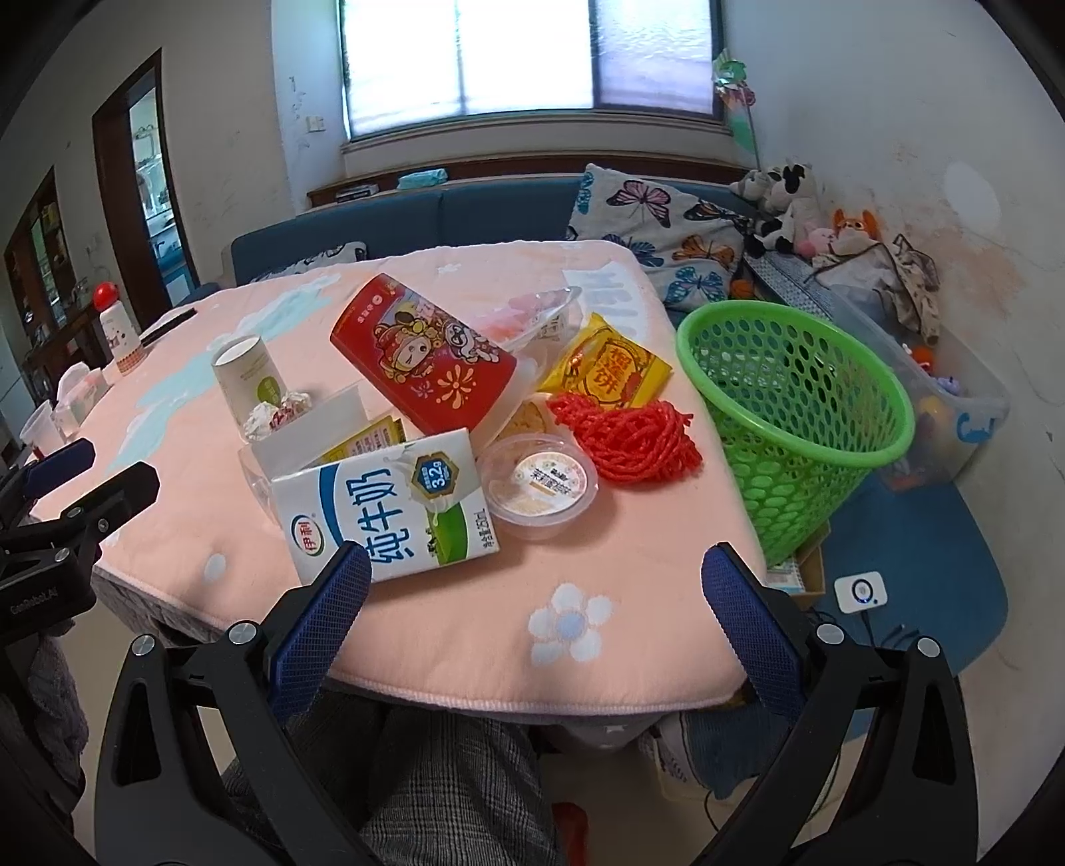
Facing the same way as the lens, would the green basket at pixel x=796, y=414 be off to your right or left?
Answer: right
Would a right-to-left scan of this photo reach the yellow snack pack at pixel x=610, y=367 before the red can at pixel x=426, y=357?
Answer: yes
